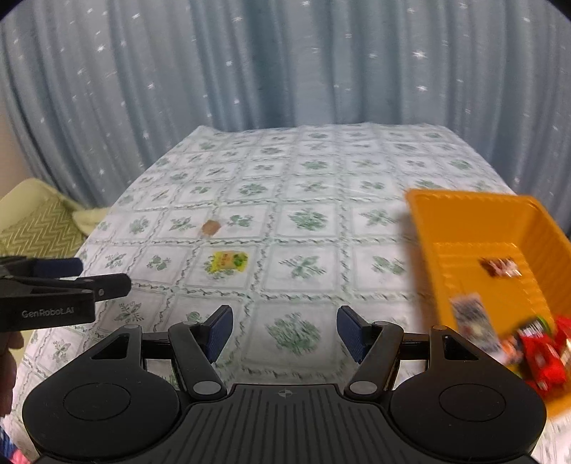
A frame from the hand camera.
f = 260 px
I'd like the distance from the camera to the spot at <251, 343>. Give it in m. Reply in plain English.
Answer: In this image, the depth of the spot at <251, 343> is roughly 0.248 m.
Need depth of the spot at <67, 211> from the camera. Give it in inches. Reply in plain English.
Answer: From the viewpoint of this photo, the spot at <67, 211> is 36.6 in away.
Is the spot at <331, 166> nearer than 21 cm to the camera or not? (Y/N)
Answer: N.
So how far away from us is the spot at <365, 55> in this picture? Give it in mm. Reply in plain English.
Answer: The camera sees the spot at <365, 55> at a depth of 600 mm.
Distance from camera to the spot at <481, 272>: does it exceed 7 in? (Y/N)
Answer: Y.
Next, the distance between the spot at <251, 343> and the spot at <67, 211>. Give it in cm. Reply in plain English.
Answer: The distance of the spot at <251, 343> from the spot at <67, 211> is about 121.3 cm.
